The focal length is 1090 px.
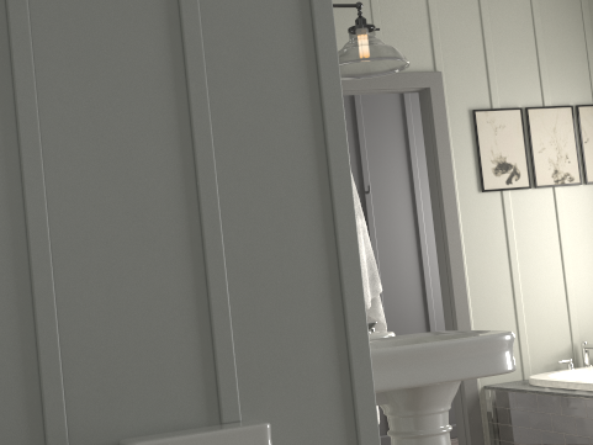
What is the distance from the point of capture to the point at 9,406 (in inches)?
94.4

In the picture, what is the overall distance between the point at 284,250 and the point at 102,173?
0.47m

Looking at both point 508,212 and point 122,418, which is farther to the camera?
point 508,212

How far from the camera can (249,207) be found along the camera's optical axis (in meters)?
2.62

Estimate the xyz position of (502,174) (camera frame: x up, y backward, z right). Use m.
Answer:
(0.27, -6.05, 1.15)

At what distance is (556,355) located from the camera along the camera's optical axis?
6.07 metres

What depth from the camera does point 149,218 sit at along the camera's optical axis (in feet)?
8.34

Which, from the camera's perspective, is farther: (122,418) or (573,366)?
(573,366)

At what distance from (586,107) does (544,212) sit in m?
0.68

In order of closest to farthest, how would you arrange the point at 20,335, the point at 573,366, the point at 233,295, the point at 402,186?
1. the point at 20,335
2. the point at 233,295
3. the point at 573,366
4. the point at 402,186

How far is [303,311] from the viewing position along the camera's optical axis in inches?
104

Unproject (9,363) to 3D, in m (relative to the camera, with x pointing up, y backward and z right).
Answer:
(-0.31, -2.41, -0.63)

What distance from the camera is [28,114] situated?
246cm

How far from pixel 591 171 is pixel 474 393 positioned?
148 centimetres

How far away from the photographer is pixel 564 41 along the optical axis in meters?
6.29

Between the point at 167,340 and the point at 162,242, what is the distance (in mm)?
229

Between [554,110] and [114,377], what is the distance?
4291mm

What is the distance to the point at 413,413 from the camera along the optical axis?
309 cm

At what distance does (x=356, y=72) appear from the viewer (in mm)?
2990

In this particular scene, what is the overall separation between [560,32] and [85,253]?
445 cm

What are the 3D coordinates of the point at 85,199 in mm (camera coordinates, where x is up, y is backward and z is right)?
(53, -2497, -481)

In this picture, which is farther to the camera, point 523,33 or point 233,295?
point 523,33

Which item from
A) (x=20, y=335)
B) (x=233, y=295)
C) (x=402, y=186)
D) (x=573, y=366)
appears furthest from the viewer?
(x=402, y=186)
